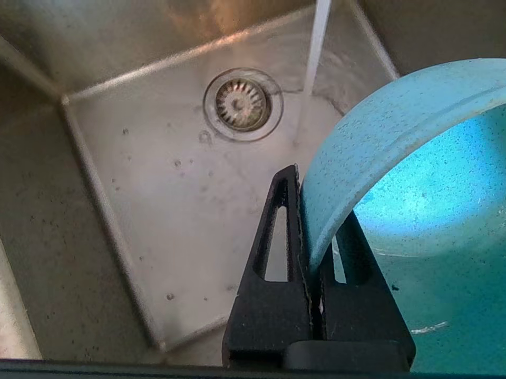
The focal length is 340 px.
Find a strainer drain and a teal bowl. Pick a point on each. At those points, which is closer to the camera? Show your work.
Strainer drain: pixel (242, 96), depth ~ 51.3 cm
Teal bowl: pixel (459, 161), depth ~ 15.8 cm
Comparison: 15.8 < 51.3
Closer: teal bowl
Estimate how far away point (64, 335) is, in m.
0.28
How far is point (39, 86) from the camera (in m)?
0.45
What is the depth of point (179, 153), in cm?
49.3
